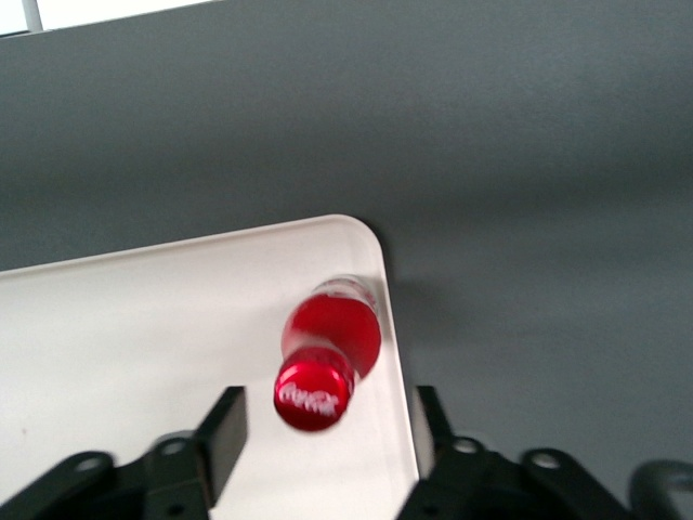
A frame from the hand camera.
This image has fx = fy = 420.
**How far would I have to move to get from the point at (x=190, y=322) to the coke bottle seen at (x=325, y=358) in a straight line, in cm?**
18.8 centimetres

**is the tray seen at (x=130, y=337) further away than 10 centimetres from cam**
Yes

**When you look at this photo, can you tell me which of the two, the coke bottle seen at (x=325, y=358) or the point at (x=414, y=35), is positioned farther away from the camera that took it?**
The point at (x=414, y=35)

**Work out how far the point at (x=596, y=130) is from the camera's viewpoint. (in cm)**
31.3 centimetres

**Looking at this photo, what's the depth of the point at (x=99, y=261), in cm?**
31.9 centimetres

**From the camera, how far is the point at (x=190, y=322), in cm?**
32.2 centimetres

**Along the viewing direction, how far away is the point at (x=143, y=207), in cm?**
31.7 centimetres

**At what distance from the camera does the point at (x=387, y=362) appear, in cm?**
32.2 centimetres

